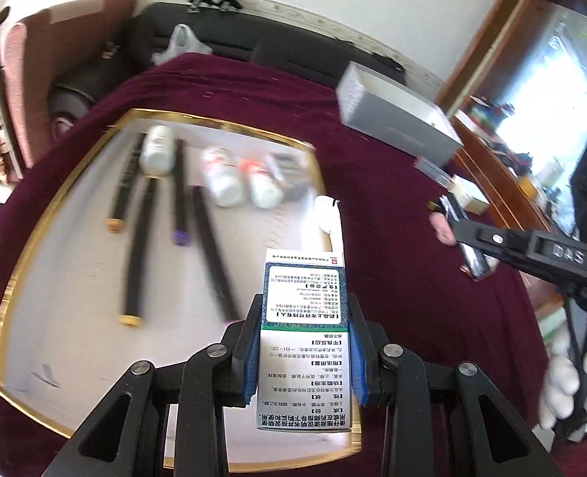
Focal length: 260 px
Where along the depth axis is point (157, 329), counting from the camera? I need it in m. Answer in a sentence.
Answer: The estimated depth of point (157, 329) from the camera is 0.153 metres.
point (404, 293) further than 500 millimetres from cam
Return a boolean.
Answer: False
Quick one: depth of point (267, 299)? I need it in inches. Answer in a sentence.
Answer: The z-distance from the camera to point (267, 299) is 3.8 inches.
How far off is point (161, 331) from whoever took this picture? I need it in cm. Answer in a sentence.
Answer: Looking through the camera, point (161, 331) is about 15.3 centimetres away.
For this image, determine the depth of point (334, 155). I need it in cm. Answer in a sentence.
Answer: From where the picture was taken, point (334, 155) is about 40.0 centimetres away.
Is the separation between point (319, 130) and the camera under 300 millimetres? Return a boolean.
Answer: False
